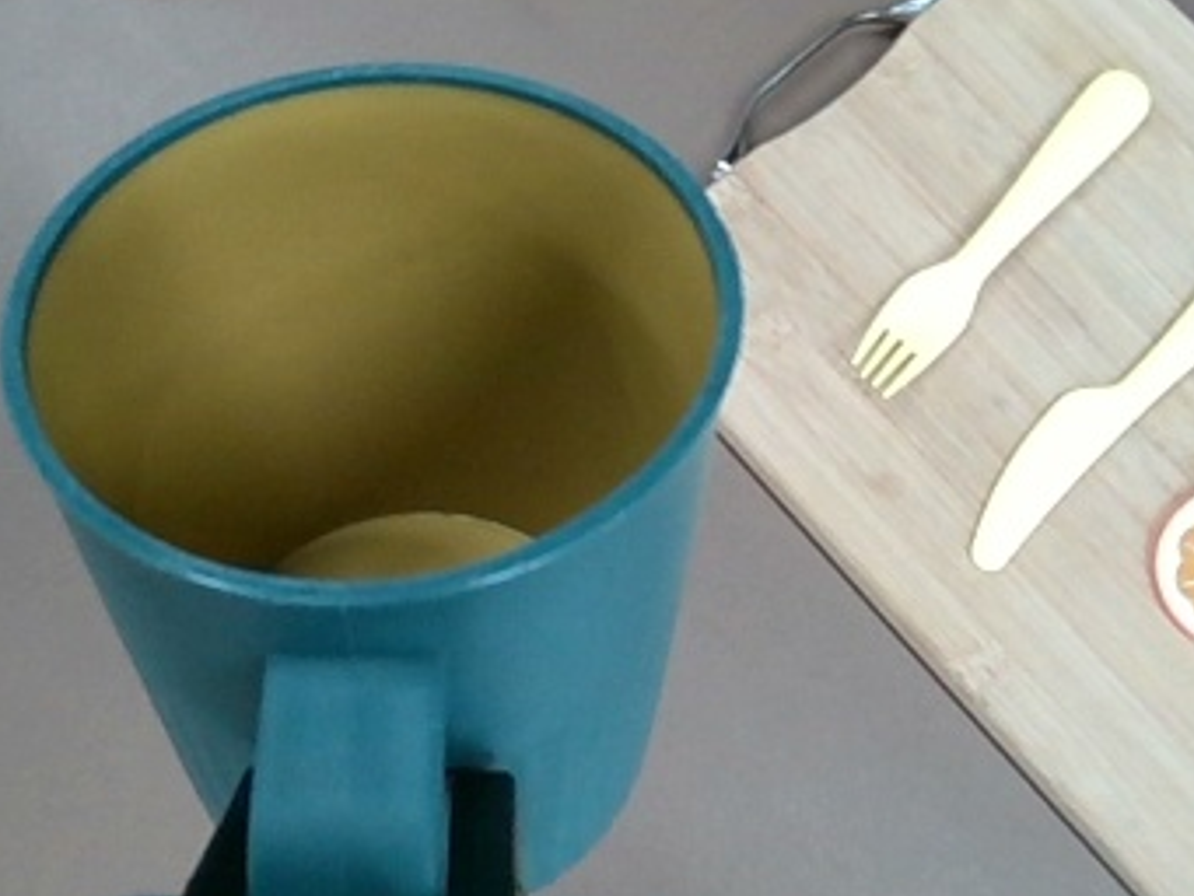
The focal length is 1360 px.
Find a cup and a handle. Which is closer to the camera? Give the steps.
Cup: pixel (369, 348), depth ≈ 21.6 cm
Handle: pixel (1111, 110), depth ≈ 49.1 cm
Compare the depths: 21.6 < 49.1
Answer: cup
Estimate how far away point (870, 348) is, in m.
0.478
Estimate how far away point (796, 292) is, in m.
0.484
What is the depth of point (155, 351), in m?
0.193
